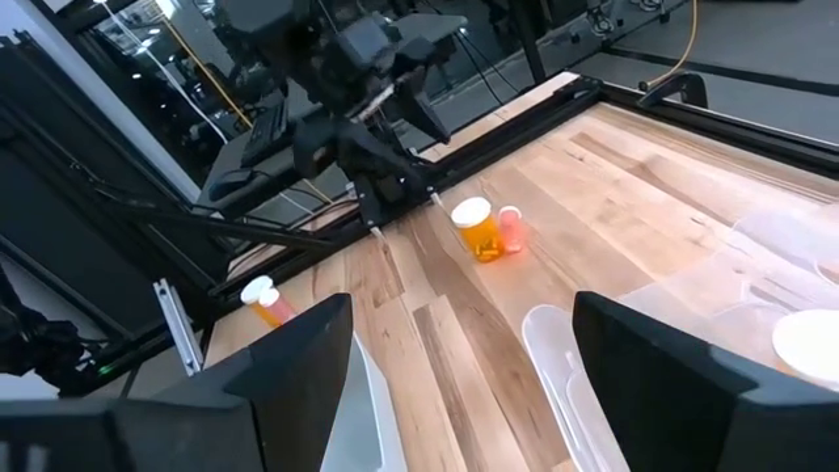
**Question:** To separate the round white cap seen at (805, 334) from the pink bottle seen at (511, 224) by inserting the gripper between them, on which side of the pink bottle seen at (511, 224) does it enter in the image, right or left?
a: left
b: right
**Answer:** b

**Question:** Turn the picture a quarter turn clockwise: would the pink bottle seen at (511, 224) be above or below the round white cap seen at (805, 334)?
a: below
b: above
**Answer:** b

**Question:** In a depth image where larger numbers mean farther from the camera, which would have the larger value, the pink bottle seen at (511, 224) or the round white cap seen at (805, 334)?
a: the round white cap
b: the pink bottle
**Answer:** b

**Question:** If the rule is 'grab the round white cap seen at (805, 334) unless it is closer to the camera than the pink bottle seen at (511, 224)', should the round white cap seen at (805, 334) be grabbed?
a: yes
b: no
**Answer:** b

